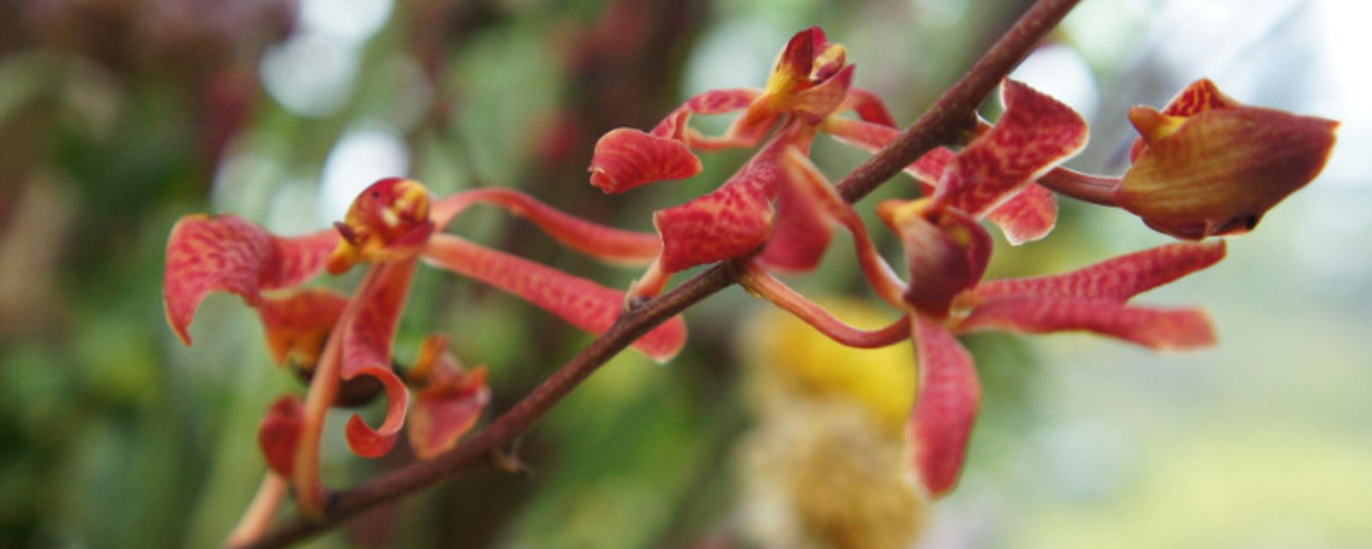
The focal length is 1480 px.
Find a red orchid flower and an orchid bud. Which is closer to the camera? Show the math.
Red orchid flower: at (379, 302), depth: about 16.1 cm
Orchid bud: at (1218, 163), depth: about 12.6 cm
Compare the depths: 12.6 < 16.1
Answer: orchid bud
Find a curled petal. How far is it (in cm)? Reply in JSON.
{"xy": [551, 290], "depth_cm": 16.4}
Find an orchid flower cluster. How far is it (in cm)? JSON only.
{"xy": [757, 234], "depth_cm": 13.2}
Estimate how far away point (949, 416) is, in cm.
12.3
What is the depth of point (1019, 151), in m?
0.13
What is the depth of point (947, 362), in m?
0.13
